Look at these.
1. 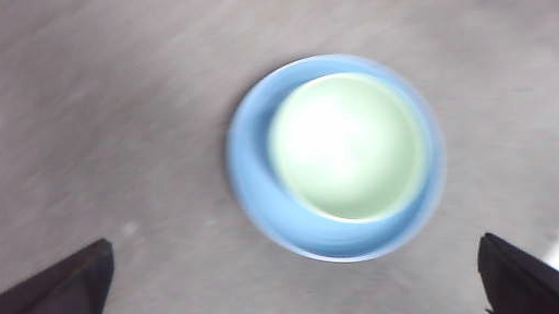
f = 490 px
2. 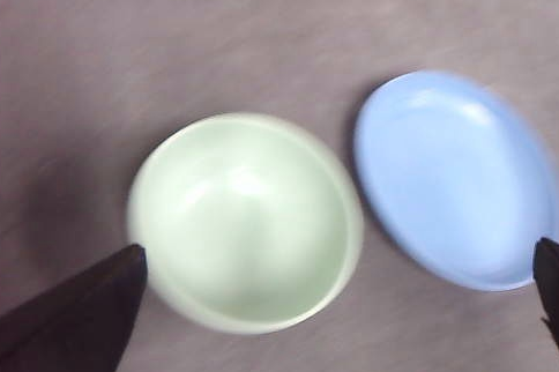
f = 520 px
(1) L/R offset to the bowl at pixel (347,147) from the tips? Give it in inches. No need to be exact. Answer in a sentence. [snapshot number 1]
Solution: My estimate is 2 inches to the right.
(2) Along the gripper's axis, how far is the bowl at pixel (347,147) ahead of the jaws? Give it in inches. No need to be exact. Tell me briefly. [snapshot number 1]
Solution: 14 inches or so.
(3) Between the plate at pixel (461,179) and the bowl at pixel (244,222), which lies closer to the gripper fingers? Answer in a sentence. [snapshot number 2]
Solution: Pretty sure it's the bowl.
